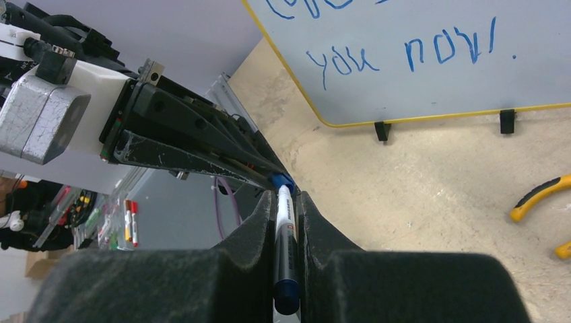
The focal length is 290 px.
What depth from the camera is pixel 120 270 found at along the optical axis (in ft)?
0.11

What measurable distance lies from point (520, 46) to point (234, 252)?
33.3 cm

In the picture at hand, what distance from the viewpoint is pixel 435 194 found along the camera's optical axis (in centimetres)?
37.0

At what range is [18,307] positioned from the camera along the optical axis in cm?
211.1

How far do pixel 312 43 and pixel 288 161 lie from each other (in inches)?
9.25

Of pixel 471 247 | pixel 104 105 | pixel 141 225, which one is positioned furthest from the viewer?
pixel 141 225

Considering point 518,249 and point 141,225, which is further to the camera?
point 141,225

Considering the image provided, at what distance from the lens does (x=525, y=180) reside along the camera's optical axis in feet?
1.04

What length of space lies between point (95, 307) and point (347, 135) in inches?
18.40

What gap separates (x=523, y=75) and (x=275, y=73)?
46.4cm

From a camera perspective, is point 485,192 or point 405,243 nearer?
point 485,192

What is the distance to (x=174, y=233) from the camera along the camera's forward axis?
2.236 feet

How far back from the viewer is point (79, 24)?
10.97 inches

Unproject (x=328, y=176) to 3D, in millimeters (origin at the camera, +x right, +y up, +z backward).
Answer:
(61, -18, -478)

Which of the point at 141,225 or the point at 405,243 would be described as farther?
the point at 141,225

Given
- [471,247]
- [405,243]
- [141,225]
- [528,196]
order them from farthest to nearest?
[141,225] > [405,243] > [471,247] > [528,196]

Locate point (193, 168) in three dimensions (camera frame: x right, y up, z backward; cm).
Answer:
(-7.5, -0.2, -22.5)

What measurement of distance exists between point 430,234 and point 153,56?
68.0 centimetres

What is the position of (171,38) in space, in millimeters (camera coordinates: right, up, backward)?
(-276, 295, -670)

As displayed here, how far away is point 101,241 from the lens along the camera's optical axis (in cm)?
83.7

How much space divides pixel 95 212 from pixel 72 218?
24.4 centimetres

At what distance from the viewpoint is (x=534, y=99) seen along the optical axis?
310 mm

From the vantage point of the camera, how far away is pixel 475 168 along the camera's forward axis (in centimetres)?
35.2
